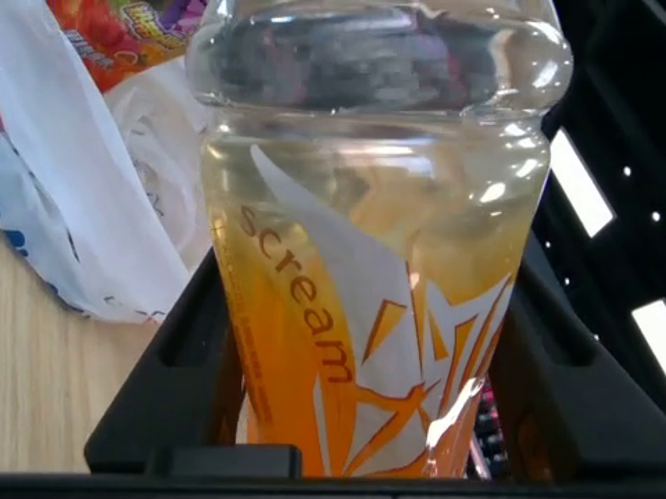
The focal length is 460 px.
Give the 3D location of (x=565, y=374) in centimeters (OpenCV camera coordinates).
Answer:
(4.0, 2.1, 7.7)

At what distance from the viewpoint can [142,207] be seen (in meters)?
0.23

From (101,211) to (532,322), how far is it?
0.650 feet

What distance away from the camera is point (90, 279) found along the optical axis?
0.22m

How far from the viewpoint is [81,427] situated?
0.21m

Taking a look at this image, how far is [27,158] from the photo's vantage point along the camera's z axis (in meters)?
0.20

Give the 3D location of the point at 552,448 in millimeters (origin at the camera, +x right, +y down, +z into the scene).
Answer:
(34, 31, 71)

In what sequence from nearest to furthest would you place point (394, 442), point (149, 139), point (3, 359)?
point (394, 442) < point (3, 359) < point (149, 139)

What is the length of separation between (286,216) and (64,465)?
199mm

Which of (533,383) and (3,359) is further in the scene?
(3,359)

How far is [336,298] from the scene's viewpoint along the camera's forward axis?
7.5 cm

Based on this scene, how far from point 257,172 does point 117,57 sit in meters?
0.26

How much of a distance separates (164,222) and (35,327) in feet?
0.60

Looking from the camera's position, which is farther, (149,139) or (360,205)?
(149,139)

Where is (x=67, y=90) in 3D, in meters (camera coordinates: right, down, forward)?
(-0.118, -0.071, 0.199)

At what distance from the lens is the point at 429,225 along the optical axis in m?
0.07

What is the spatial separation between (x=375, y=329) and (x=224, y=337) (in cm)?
3.0

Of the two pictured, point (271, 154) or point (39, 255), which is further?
point (39, 255)

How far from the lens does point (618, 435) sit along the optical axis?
6.6 cm

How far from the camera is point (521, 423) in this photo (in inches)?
3.27

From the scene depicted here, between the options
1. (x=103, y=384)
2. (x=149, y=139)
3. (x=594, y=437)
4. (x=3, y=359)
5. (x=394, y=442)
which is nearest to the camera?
(x=594, y=437)

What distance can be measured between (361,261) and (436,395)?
0.03 metres

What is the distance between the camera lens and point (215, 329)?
0.09 metres
